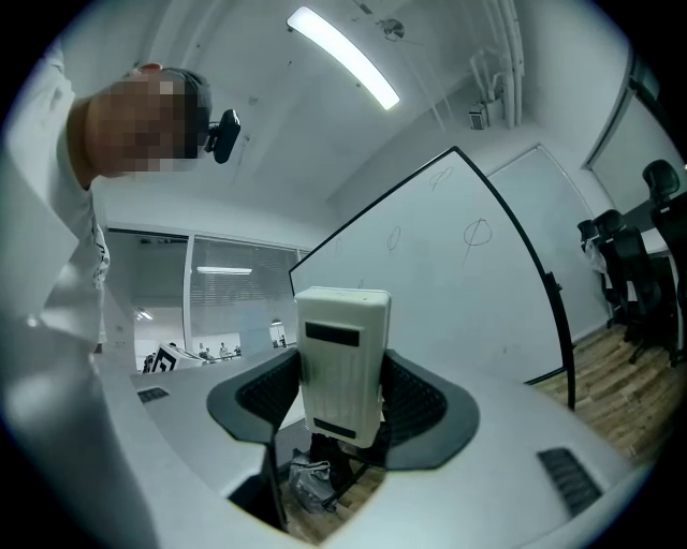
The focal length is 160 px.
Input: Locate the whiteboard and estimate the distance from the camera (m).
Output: (450,290), 0.5 metres
